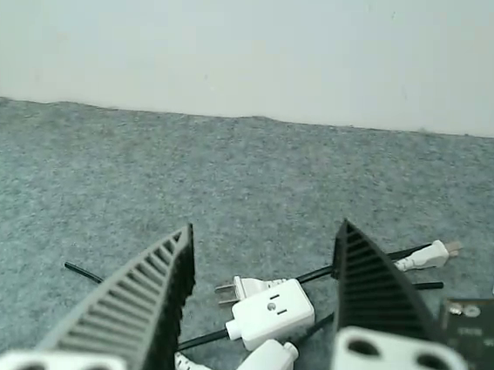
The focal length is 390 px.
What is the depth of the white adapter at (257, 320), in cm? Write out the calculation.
Real size ≈ 5.6 cm
Edges: (228, 333), (308, 299)
Size in the image = √((308 - 228)² + (333 - 299)²) = 87 px
Depth = focal length × real size / size in the image = 390 × 5.6 / 87 = 25.1 cm
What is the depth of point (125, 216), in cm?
35.8
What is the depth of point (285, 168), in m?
0.40
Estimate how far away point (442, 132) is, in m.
0.45
